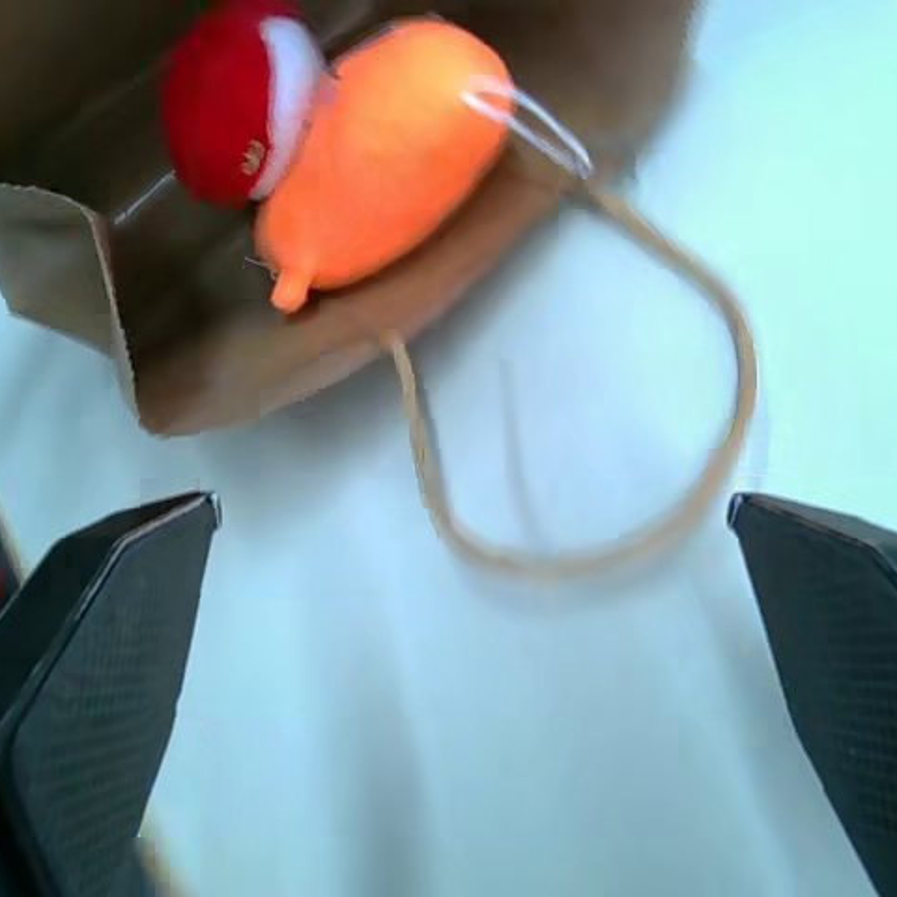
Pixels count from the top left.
Input: Which way should I push the orange plush toy at 395,150 to get it closer to the red plush toy at 245,70: left or right, from the camera's view?
(A) right
(B) left
Output: (B)
Input: Which direction word would mislead someone about where the red plush toy at 245,70 is relative to the orange plush toy at 395,150, right or left?
(A) right
(B) left
Output: (A)
